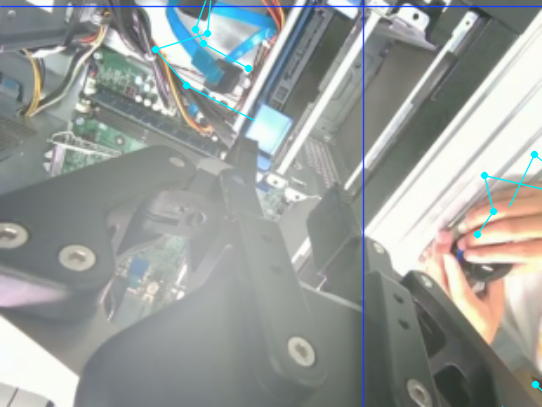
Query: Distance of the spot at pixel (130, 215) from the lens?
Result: Approximately 86 millimeters.
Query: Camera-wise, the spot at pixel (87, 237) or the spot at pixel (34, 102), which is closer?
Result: The spot at pixel (87, 237).
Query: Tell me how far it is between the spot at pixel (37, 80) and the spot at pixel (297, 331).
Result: Approximately 356 millimeters.
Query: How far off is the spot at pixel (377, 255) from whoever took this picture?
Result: Approximately 116 millimeters.
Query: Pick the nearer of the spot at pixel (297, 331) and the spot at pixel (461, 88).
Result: The spot at pixel (297, 331).
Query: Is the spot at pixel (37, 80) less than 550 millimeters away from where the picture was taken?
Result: Yep.
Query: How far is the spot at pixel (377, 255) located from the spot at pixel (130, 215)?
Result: Approximately 77 millimeters.
